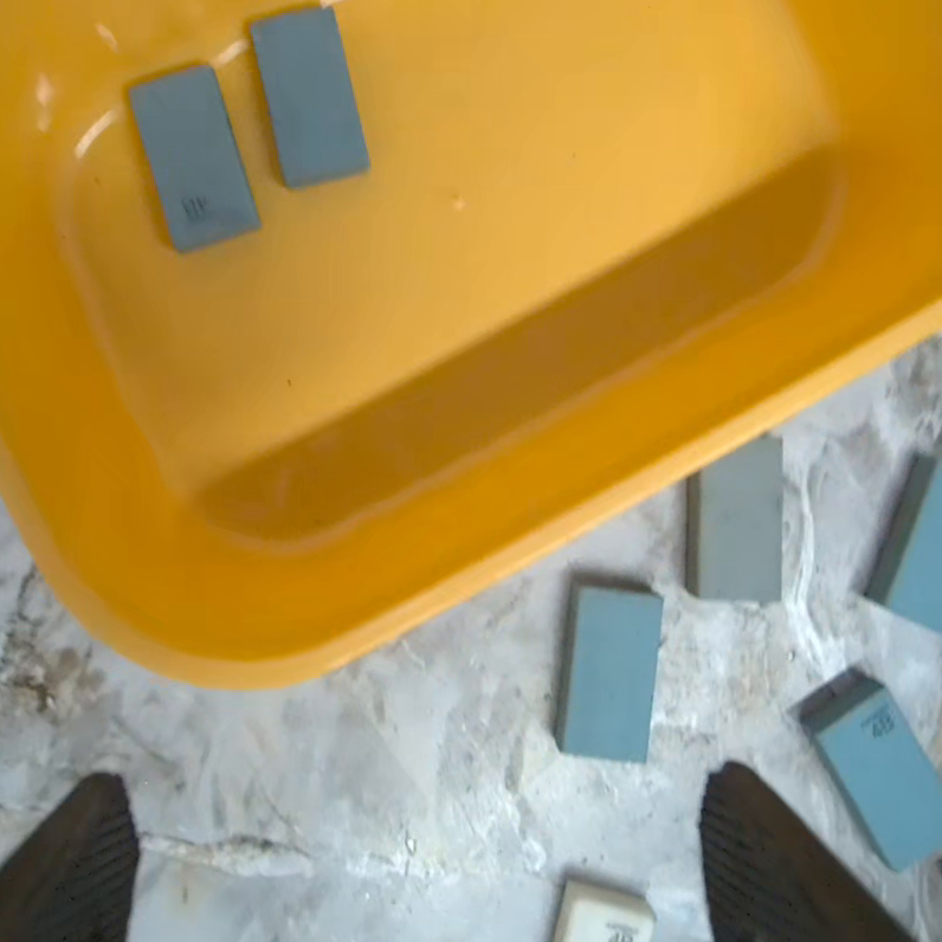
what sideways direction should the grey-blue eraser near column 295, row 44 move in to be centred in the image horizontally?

right

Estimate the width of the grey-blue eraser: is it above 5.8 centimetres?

no

